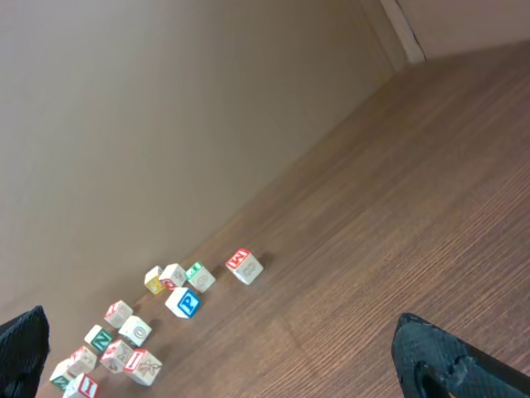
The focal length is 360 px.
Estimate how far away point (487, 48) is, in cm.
53.1
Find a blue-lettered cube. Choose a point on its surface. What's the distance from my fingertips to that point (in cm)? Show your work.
Where the fingertips would meet: pixel (219, 329), depth ~ 9.5 cm
Blue-lettered cube: pixel (183, 300), depth ~ 49.0 cm
Ahead = object depth - fingertip depth = 49.0 - 9.5 = 39.5 cm
Right of the fingertips ~ -5.0 cm
Down from the fingertips ~ 10.5 cm
Straight-line distance = sqrt(ahead**2 + right**2 + down**2) = sqrt(39.5**2 + (-5.0)**2 + 10.5**2) = 41.2 cm
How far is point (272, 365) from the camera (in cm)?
33.2
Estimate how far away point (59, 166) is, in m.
0.557
